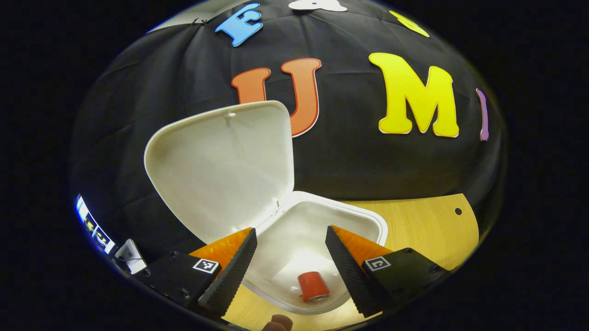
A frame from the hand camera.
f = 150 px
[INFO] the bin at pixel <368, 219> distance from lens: 0.192 meters.
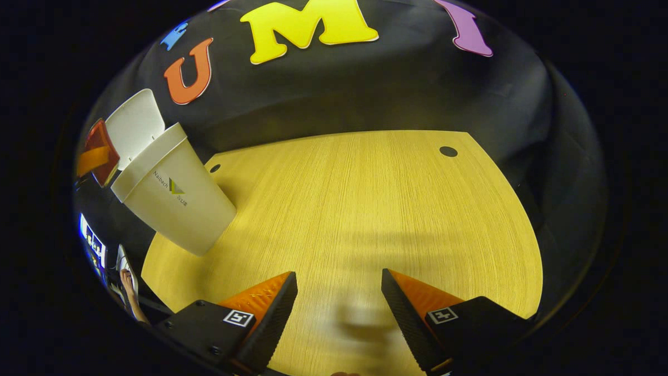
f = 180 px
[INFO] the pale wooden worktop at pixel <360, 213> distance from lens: 0.333 meters.
